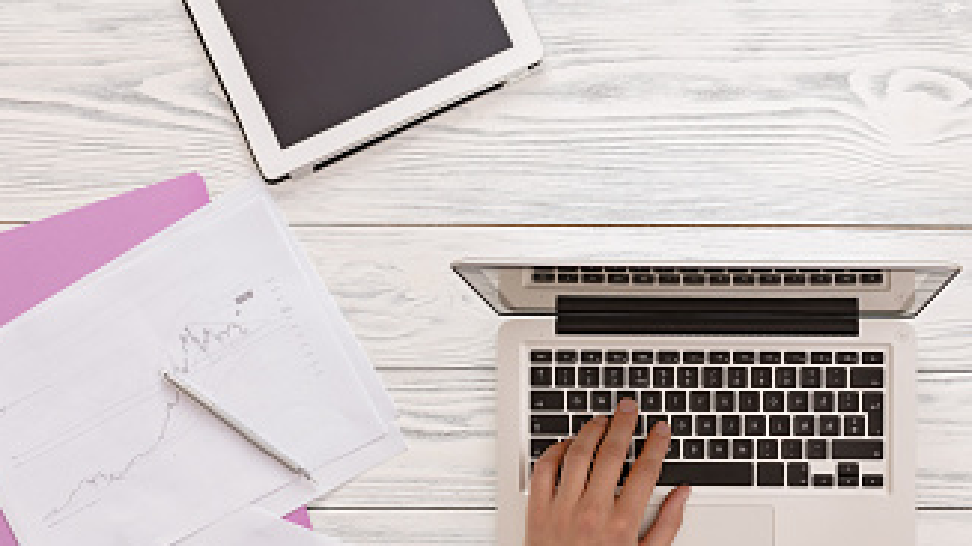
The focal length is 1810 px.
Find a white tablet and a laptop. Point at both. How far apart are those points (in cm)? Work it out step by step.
White tablet: at (359, 16), depth ≈ 139.5 cm
Laptop: at (734, 416), depth ≈ 136.7 cm
Difference across the image ≈ 42.1 cm
Depth difference = 139.5 - 136.7 = 2.8 cm
Straight-line distance = sqrt(difference across the image^2 + depth difference^2) = sqrt(42.1^2 + 2.8^2) = 42.2 cm
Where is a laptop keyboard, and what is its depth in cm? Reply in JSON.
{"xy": [729, 410], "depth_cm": 136.6}
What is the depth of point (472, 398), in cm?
141.4
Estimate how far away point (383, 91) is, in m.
1.394
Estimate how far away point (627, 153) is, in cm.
141.4
